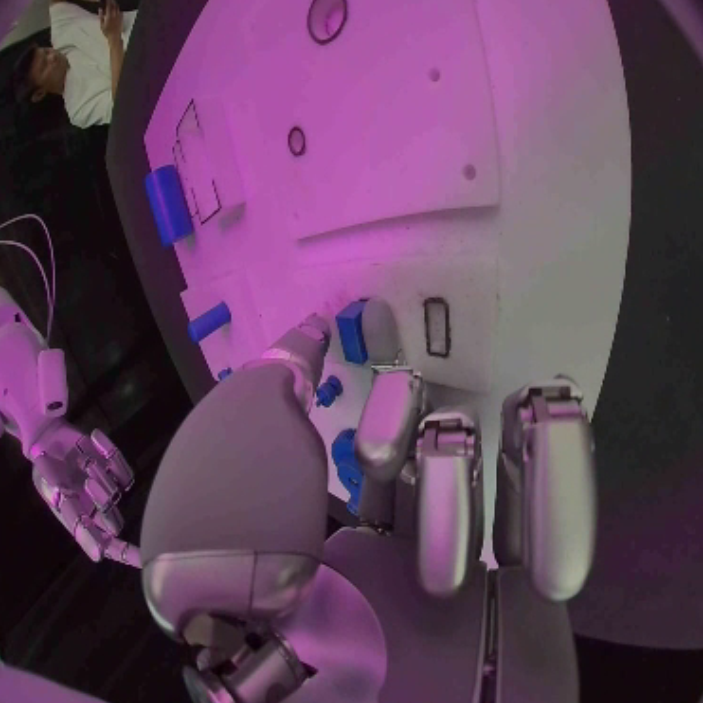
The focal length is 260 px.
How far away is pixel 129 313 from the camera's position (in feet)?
2.569

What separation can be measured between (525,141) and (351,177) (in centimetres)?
7.3

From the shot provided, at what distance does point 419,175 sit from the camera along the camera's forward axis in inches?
3.62

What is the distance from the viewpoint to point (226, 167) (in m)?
0.150

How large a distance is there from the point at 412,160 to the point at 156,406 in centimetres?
128.1

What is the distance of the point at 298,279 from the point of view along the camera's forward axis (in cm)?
15.9

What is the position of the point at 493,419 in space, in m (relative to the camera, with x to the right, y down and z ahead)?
(0.075, 0.027, 0.122)

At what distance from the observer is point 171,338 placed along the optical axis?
17.34 inches

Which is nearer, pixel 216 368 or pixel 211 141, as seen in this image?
pixel 211 141

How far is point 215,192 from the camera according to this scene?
148mm

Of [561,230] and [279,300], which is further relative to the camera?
[279,300]

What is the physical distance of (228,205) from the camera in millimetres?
155

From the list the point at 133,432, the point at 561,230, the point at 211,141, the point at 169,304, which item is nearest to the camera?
the point at 561,230

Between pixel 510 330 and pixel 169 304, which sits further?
pixel 169 304

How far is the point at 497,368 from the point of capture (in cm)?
11.2

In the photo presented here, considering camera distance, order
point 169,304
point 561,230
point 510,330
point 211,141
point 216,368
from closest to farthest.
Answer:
point 561,230
point 510,330
point 211,141
point 216,368
point 169,304

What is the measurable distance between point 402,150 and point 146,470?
124.6cm

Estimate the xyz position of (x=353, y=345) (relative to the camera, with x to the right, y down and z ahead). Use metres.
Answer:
(0.001, -0.002, 0.126)

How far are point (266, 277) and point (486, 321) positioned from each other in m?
0.150

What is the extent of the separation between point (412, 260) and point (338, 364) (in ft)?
0.282

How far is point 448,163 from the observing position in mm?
85

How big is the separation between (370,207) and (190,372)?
0.467m

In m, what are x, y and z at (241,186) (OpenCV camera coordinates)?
(-0.076, -0.094, 0.160)
